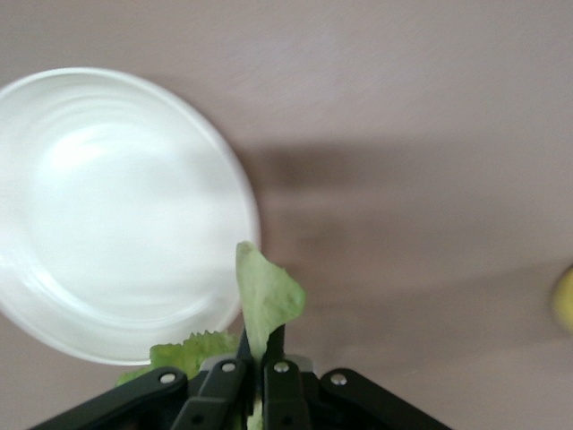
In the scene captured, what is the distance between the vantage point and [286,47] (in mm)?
207

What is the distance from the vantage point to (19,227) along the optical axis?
0.241m

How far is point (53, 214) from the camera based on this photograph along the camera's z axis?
0.241 m

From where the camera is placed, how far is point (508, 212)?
224 mm

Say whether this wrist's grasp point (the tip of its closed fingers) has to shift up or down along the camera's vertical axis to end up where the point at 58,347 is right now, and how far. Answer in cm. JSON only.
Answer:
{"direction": "down", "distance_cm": 3.6}

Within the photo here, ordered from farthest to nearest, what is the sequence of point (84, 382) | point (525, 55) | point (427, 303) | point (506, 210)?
1. point (84, 382)
2. point (427, 303)
3. point (506, 210)
4. point (525, 55)

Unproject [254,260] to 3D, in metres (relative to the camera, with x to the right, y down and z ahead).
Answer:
(-0.015, 0.019, 0.152)

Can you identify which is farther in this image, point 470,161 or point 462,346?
point 462,346

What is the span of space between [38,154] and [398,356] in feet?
0.953

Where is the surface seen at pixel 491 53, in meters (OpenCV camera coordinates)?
(0.118, -0.095, 0.200)

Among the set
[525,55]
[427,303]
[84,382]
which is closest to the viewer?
[525,55]

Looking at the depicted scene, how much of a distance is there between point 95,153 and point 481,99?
247 mm

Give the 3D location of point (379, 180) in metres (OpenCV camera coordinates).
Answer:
(0.059, -0.023, 0.225)

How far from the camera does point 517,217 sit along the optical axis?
8.85 inches

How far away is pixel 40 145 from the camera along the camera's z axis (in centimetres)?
22.6

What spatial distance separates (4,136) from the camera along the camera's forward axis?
8.59 inches

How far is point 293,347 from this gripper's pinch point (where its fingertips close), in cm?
10.8

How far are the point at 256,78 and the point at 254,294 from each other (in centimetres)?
13.6

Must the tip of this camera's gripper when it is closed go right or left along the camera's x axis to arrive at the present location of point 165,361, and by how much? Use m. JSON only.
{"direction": "left", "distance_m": 0.047}

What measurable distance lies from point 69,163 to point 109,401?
0.610ft

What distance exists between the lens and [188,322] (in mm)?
251

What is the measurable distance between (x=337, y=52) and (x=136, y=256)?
0.630 feet

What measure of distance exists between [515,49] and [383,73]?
7.5 cm

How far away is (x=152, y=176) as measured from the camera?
0.754 feet

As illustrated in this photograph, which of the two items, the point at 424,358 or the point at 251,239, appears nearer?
the point at 251,239

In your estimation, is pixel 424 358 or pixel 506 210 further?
pixel 424 358

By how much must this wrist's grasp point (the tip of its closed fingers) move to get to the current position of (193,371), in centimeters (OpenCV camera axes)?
(-3.3, 1.1, -0.6)
